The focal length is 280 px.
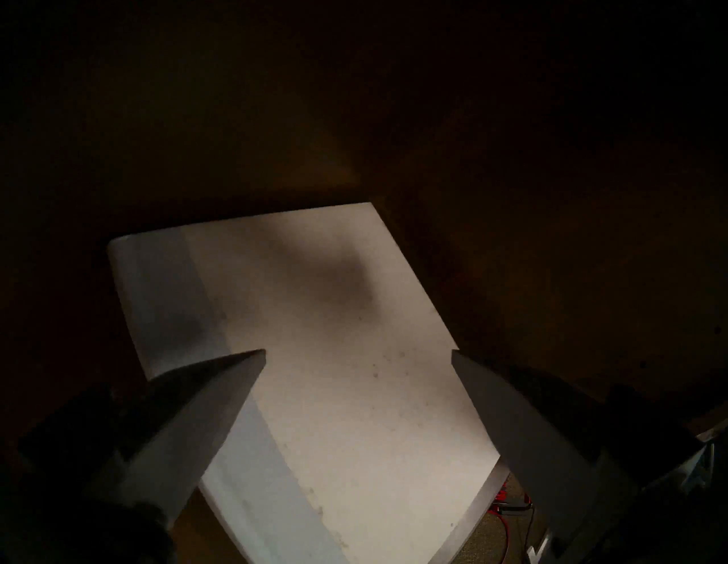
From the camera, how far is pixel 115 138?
0.297 feet

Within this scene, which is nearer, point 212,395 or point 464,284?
point 212,395

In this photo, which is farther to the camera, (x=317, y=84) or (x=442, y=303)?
(x=442, y=303)

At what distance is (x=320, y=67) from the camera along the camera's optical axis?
116 mm

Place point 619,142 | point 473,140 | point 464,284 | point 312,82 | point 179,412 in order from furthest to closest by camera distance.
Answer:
point 464,284, point 473,140, point 619,142, point 312,82, point 179,412

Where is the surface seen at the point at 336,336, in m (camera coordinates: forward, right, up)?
(0.168, -0.014, -0.035)

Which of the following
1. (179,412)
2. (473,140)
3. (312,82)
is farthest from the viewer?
(473,140)

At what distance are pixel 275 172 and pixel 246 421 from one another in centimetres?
14.0

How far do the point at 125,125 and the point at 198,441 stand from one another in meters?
0.12

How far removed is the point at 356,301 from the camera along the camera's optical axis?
0.19m

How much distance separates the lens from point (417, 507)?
0.475 ft

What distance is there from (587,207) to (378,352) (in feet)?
0.57

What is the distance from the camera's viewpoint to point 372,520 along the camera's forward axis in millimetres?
129

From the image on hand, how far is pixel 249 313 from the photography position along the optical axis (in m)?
0.15

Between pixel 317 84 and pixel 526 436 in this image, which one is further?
pixel 317 84

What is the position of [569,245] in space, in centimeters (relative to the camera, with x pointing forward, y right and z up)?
(18.2, 15.1, 2.5)

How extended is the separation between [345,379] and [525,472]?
107 mm

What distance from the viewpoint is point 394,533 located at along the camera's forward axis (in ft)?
0.43

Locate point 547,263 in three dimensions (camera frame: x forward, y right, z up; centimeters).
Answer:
(19.6, 14.2, 1.2)

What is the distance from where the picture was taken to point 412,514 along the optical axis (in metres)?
0.14

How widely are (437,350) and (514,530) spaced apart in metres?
1.84

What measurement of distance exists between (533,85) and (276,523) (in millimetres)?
303

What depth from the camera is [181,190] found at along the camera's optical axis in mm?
138
